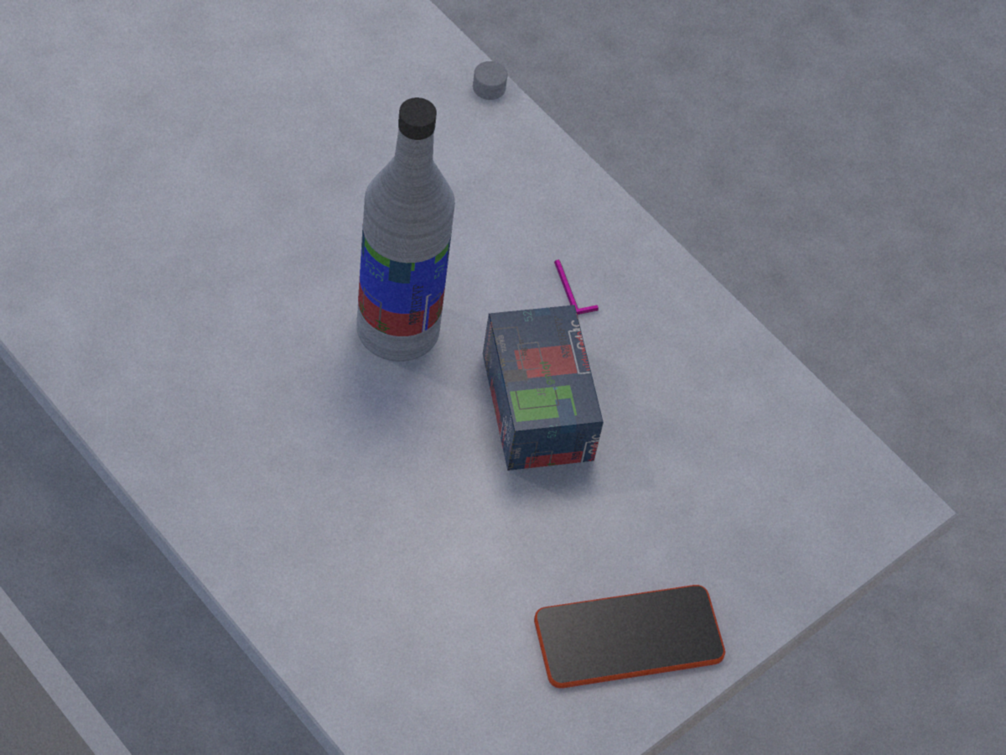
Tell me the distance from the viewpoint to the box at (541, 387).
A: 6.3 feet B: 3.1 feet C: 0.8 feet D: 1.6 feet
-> A
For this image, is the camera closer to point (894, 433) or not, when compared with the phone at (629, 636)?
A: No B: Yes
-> A
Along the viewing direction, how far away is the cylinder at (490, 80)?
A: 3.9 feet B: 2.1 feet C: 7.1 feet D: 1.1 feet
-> C
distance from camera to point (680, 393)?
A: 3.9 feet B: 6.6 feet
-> B
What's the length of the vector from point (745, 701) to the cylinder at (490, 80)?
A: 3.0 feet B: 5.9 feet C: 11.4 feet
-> A
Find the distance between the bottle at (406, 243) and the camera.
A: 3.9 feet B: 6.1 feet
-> B
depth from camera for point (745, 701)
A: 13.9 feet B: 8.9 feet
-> B
